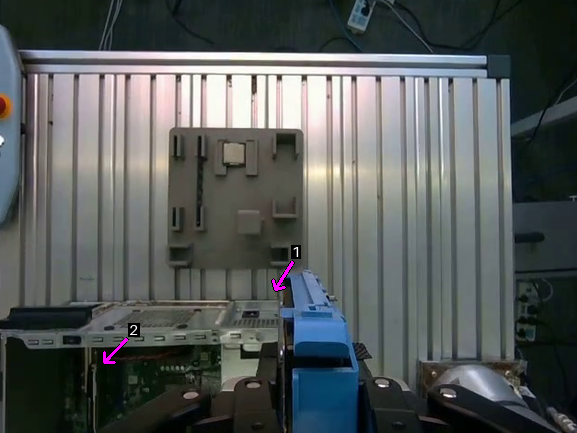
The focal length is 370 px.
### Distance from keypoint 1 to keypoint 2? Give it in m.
Around 0.259 m.

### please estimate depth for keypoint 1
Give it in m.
Around 0.571 m.

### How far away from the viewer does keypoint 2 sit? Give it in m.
Around 0.491 m.

